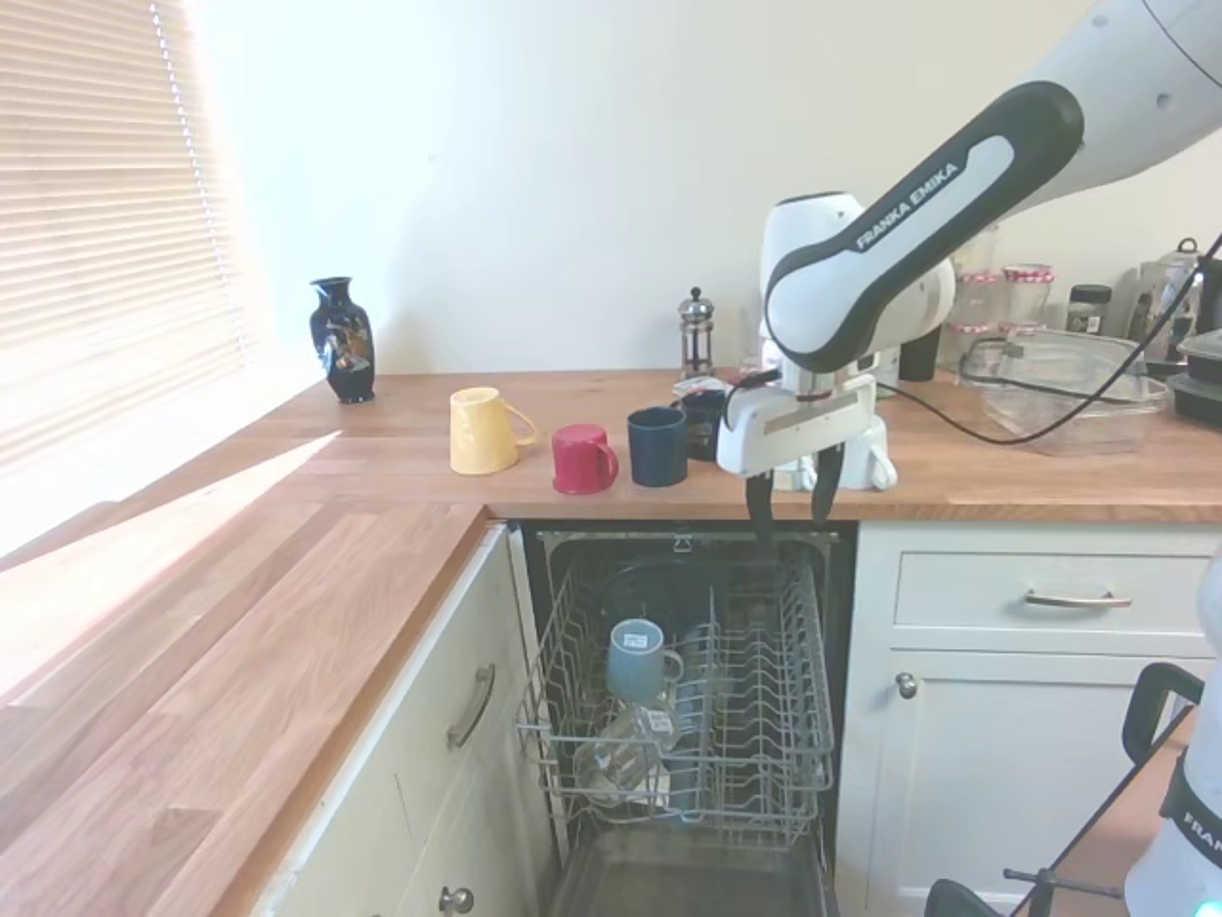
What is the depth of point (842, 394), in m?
0.80
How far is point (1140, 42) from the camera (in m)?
0.44
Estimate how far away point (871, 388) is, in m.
0.81
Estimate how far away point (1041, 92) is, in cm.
46.8
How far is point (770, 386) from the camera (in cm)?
74.7
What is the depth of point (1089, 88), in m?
0.46
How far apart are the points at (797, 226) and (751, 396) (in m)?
0.16
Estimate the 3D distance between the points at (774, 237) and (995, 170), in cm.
23.6
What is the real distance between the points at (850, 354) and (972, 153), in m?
0.16
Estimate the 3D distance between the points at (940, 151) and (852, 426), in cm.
35.5
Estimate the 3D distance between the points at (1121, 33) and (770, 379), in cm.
37.1
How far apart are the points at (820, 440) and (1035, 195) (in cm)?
34.2
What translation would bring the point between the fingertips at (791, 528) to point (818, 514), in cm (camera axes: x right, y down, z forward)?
3.4, -1.3, 1.7
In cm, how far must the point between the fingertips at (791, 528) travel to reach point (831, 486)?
6.4
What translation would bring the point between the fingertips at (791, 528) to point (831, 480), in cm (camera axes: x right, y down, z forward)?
4.3, -5.3, -0.4
